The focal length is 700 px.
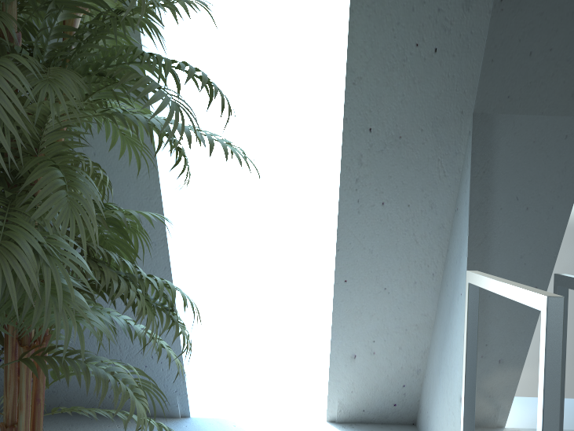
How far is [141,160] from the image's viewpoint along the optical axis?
255 cm

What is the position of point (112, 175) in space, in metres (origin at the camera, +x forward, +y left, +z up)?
(2.60, 0.64, 0.14)

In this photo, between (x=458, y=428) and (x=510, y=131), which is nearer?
(x=510, y=131)

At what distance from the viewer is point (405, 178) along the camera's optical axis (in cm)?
253

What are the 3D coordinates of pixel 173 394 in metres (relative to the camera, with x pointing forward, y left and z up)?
(3.31, 0.54, -0.85)

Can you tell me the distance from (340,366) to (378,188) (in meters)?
0.98

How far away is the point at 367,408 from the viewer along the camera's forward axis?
10.9 feet

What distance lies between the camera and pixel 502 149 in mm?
1945

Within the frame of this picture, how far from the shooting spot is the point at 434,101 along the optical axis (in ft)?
7.70

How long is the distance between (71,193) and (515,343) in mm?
1135

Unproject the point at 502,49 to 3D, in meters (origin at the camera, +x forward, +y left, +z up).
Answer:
(1.99, -0.62, 0.48)

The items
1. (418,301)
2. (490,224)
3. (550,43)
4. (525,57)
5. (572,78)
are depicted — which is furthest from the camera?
(418,301)

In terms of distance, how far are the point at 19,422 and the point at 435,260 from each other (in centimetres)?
172

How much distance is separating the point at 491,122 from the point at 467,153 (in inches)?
12.7

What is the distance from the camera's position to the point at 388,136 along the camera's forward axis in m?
2.43

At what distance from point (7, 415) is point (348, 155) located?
1.42 metres

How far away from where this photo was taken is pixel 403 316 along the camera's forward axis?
2940mm

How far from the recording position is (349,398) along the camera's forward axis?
3.27m

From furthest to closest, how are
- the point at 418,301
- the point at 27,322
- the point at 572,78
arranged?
the point at 418,301 > the point at 572,78 > the point at 27,322

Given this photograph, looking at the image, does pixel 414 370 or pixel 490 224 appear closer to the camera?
pixel 490 224

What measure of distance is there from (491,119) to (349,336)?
129 centimetres

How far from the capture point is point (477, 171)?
2.26 meters

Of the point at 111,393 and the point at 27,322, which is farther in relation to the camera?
the point at 111,393
